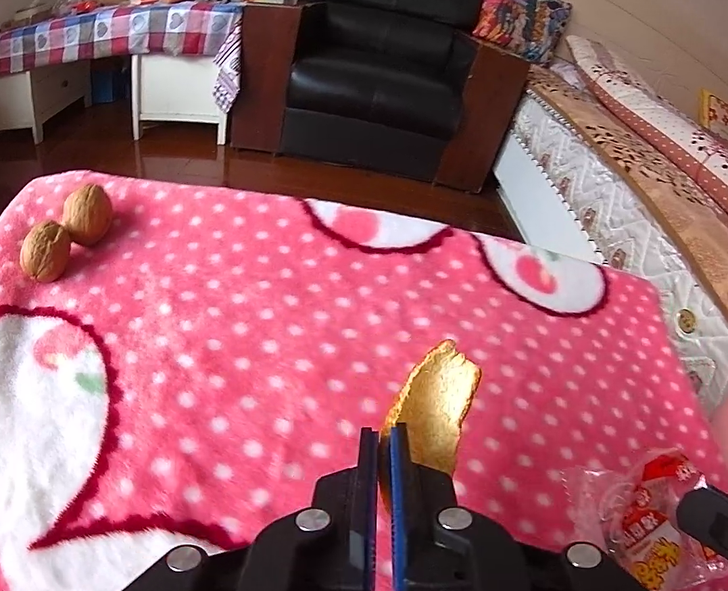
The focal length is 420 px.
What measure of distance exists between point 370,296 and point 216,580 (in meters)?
0.186

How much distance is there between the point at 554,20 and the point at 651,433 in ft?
5.950

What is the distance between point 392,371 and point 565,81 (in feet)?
5.280

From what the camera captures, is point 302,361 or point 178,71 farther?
point 178,71

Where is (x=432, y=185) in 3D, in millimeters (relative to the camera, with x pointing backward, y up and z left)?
(-1442, 396, -240)

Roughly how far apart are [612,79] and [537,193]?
1.881 ft

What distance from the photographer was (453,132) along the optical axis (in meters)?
1.283

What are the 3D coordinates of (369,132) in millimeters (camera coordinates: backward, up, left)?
(-1296, 536, -14)

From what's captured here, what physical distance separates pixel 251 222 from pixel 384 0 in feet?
5.374

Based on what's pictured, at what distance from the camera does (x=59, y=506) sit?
118mm

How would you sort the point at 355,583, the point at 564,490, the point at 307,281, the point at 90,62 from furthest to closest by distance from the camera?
the point at 90,62
the point at 307,281
the point at 564,490
the point at 355,583

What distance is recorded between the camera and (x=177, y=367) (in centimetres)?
17.9

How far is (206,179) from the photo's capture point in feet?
4.060

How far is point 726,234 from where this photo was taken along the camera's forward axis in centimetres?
54.7

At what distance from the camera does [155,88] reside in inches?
48.85

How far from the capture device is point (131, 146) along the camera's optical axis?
1326 millimetres

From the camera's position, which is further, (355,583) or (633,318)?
(633,318)

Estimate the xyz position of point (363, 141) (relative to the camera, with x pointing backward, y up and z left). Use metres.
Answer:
(-1.320, 0.513, 0.006)

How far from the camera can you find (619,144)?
2.559ft

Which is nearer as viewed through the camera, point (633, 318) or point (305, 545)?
point (305, 545)

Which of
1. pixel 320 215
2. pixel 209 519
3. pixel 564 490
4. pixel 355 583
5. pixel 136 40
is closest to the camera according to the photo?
pixel 355 583

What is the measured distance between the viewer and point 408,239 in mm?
273

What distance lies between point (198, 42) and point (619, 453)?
57.76 inches
